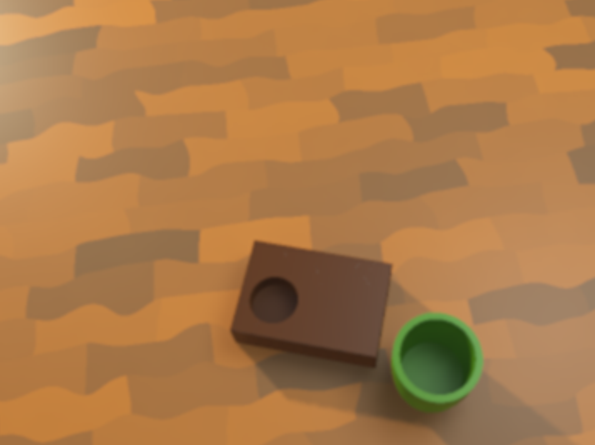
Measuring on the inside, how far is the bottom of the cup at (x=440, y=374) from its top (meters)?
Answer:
~0.038 metres
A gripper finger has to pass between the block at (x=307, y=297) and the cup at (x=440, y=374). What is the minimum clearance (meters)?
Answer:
~0.009 metres
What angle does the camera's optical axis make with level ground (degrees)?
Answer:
~64 deg
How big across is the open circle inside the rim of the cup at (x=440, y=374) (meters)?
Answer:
~0.042 metres
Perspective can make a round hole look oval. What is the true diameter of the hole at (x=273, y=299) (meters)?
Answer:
~0.029 metres
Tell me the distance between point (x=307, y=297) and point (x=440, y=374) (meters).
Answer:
~0.091 metres
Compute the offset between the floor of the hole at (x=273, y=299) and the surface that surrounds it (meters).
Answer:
~0.014 metres
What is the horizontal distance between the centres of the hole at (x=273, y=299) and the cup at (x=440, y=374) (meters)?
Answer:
~0.101 metres
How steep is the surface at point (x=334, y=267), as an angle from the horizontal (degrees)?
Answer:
~0 deg
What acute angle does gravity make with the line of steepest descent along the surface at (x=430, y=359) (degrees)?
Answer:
~90 deg
